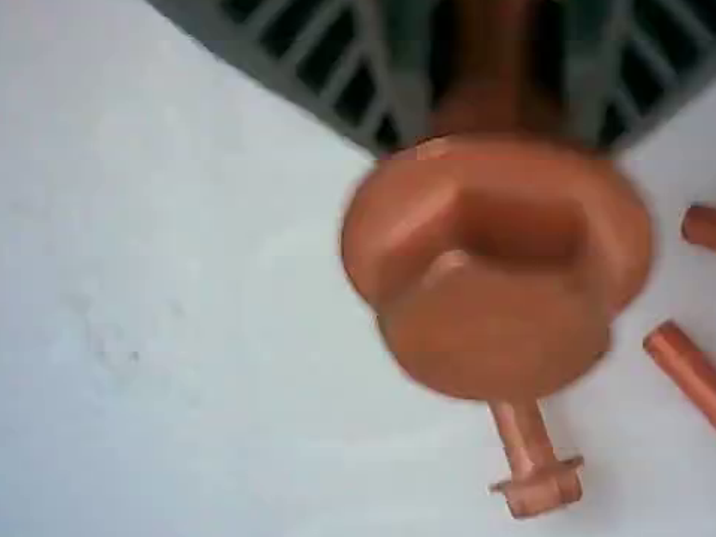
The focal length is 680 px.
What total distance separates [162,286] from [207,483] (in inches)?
3.29

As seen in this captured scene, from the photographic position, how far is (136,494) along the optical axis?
0.264 metres

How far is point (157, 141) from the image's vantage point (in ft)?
0.904

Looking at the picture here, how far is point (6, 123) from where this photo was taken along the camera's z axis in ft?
0.838

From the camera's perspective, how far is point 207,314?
27.8 centimetres

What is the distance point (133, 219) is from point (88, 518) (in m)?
0.120

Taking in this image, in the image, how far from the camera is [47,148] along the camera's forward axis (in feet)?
0.853

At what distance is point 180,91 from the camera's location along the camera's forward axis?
27.9 centimetres

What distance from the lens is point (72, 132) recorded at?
26.4cm

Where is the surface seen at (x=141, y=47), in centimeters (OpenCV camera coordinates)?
(-8.8, -9.0, 27.5)

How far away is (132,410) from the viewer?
0.265 m

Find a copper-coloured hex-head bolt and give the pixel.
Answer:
(498, 265)

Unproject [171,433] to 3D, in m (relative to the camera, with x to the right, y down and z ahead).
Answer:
(-0.076, 0.067, 0.270)

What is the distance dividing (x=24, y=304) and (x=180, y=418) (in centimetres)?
7.5
